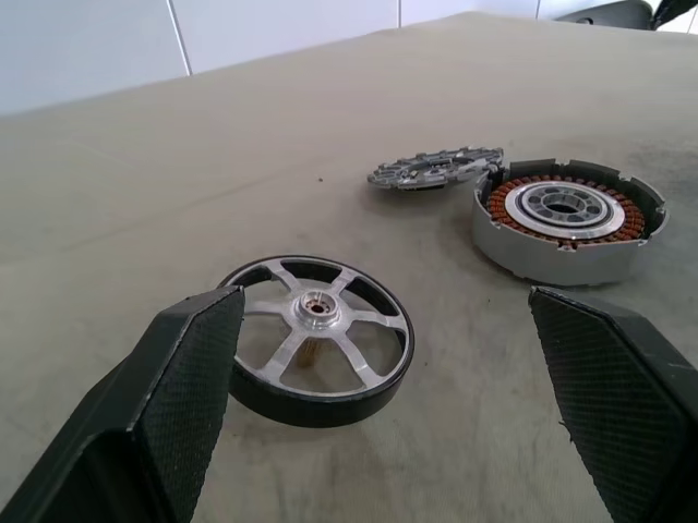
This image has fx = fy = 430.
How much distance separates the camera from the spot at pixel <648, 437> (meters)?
0.064
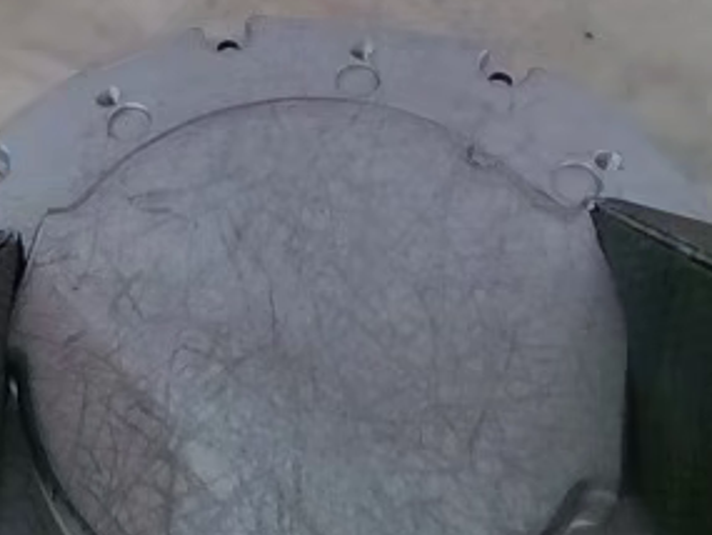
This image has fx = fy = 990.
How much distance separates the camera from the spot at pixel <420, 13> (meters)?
0.160
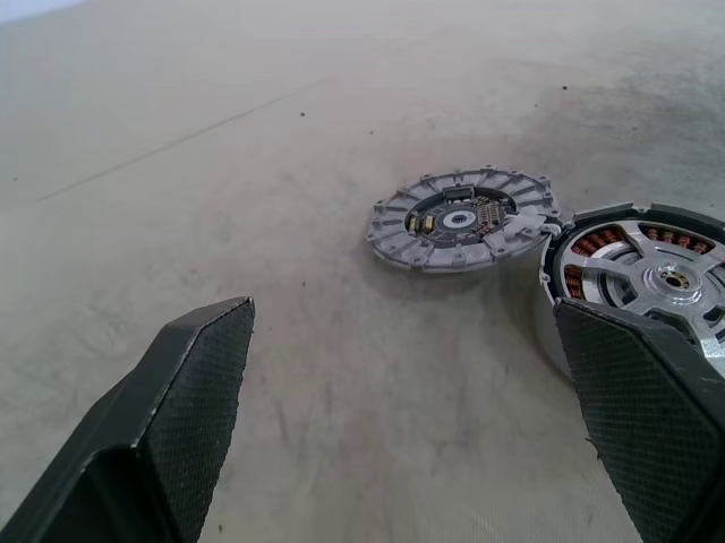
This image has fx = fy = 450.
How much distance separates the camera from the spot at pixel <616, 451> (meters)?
0.079
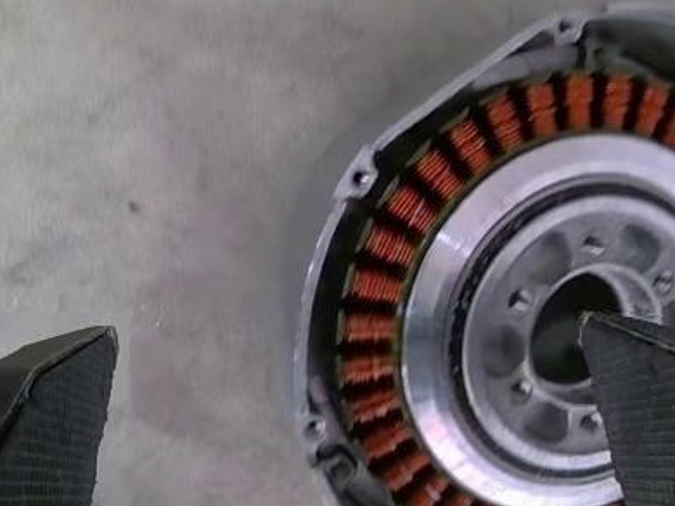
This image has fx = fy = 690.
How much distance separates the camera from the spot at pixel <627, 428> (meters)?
0.091
